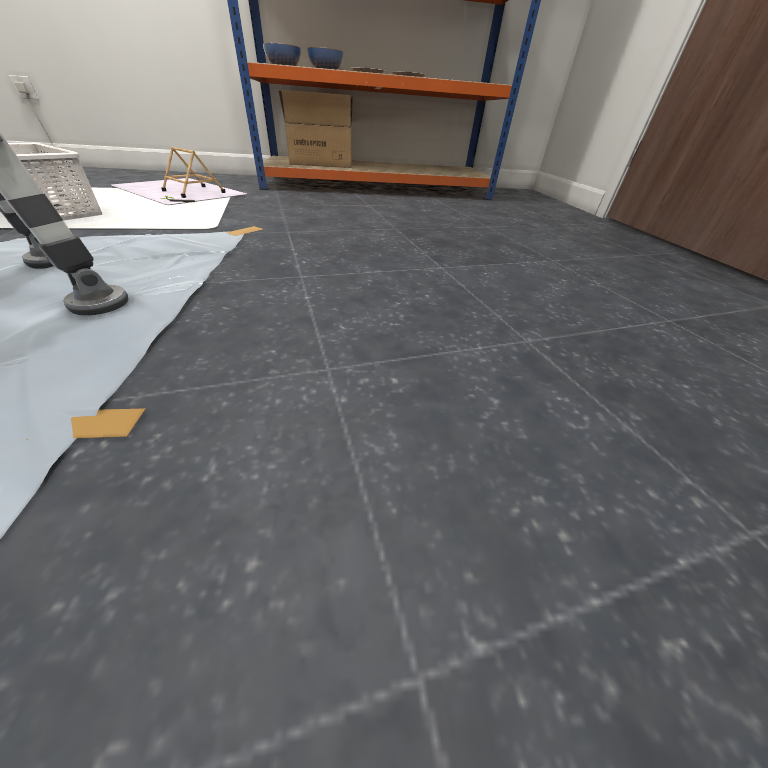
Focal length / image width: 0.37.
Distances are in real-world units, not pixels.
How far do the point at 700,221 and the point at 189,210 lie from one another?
1.834 metres

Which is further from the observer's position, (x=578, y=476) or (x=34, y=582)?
(x=578, y=476)

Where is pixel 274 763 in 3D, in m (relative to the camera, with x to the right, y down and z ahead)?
(-0.070, 0.241, 0.202)

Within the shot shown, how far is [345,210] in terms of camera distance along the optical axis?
1.341m

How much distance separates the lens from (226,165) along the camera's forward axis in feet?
6.035

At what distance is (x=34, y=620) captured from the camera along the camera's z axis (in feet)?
0.818

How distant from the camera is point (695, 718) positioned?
228 millimetres

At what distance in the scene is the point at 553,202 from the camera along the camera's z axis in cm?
175.5

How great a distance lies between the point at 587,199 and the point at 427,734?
2.072 meters

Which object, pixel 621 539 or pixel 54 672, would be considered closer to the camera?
pixel 54 672

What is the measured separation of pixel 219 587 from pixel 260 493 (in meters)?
0.090

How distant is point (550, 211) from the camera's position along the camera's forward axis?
5.131 feet

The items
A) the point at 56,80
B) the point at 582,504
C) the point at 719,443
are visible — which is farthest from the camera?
the point at 56,80

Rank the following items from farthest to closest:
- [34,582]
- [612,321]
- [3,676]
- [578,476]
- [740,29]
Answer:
1. [740,29]
2. [612,321]
3. [578,476]
4. [34,582]
5. [3,676]

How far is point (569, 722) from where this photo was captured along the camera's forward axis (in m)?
0.223

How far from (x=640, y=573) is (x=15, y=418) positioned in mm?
725

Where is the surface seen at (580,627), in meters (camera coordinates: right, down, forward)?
(0.165, 0.204, 0.266)

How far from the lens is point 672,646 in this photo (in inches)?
10.21

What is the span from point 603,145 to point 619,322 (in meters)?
1.401

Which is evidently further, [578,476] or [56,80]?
[56,80]

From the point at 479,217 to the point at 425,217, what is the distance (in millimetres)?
250

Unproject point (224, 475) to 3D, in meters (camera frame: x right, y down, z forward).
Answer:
(-0.179, 0.103, 0.355)

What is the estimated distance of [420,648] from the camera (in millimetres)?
249
